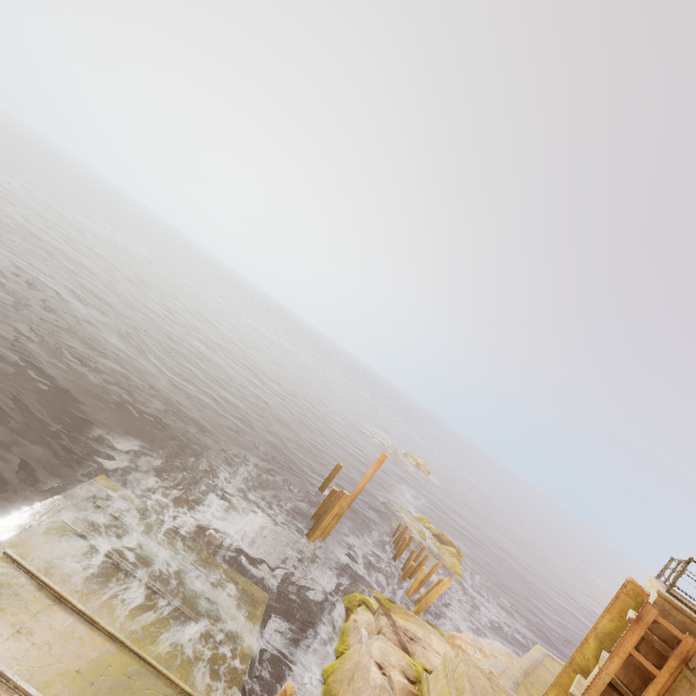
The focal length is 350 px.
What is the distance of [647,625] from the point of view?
7586 millimetres

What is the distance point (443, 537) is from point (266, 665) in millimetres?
20578

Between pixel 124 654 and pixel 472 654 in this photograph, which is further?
pixel 472 654

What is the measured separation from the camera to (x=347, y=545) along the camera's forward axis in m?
20.0

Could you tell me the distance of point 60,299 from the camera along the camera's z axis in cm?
2502

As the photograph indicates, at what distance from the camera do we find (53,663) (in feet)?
22.0

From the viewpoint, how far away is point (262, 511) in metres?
16.9

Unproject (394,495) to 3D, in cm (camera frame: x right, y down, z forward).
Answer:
(460, 1467, 3466)

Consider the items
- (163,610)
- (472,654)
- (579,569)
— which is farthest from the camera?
(579,569)

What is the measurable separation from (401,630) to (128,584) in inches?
369

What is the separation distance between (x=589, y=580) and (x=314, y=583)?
261 ft

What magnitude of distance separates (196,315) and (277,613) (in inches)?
1811

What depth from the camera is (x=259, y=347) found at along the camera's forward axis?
62656mm

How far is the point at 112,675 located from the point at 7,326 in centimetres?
1815

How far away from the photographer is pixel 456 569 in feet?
79.3

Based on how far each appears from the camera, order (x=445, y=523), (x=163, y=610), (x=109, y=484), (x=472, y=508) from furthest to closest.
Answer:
(x=472, y=508) → (x=445, y=523) → (x=109, y=484) → (x=163, y=610)

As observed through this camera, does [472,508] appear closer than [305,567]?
No

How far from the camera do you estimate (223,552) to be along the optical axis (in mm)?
12531

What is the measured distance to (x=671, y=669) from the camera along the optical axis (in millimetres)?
7156

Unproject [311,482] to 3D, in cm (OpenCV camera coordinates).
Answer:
(-258, 952, 2467)

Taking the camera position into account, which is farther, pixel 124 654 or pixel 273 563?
pixel 273 563

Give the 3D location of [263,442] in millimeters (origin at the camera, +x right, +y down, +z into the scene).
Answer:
(-6202, 6923, 25609)

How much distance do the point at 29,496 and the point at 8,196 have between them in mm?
51151
